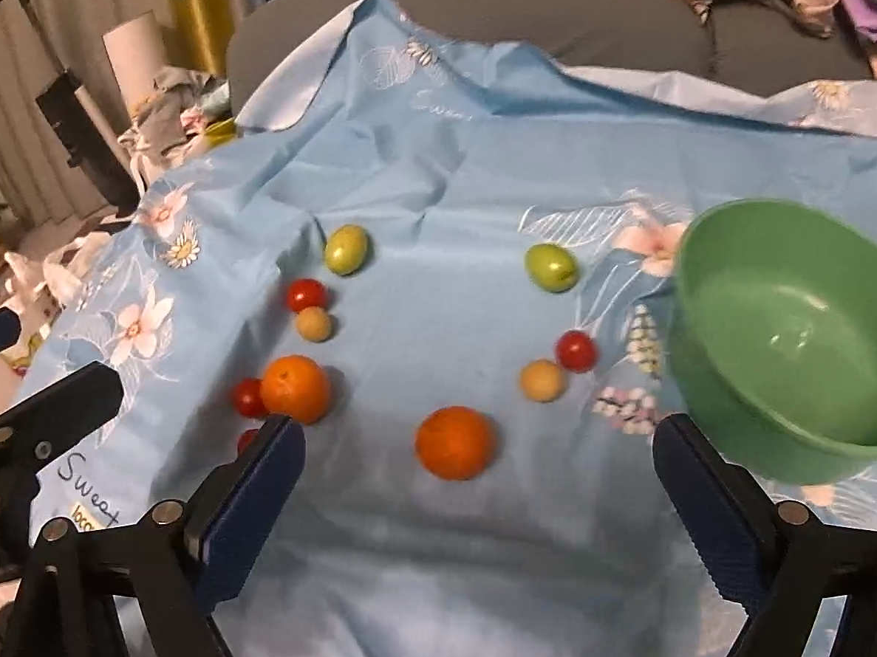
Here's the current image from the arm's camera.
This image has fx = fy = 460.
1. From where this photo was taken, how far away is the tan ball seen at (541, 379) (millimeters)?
271
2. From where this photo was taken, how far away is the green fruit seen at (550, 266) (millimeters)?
334
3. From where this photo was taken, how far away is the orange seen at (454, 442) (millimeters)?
231
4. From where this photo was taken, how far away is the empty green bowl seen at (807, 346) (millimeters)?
277
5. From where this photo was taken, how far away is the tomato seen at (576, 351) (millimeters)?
281
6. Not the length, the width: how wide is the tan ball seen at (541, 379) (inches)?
1.1
